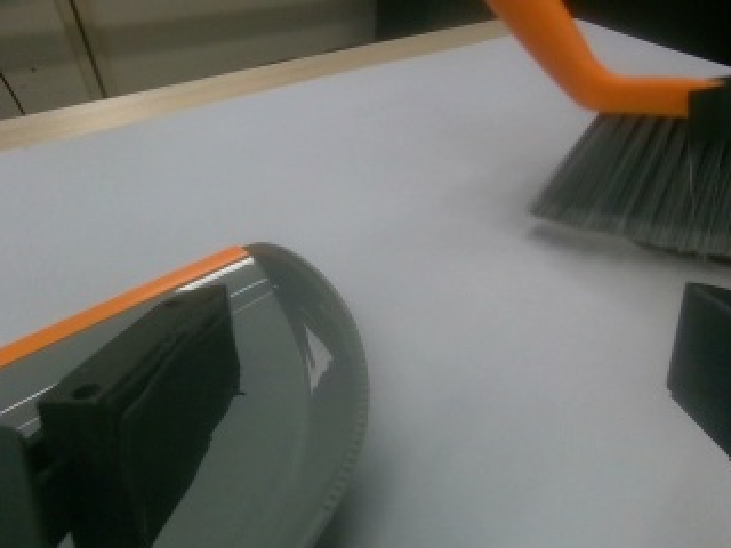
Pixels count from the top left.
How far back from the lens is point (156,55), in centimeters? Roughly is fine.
~138 cm

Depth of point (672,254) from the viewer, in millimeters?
~255 mm

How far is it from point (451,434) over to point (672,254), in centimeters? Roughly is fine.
~17 cm

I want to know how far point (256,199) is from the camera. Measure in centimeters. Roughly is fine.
~29 cm

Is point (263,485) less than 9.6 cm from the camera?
No

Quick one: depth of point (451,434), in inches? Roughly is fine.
~7 in

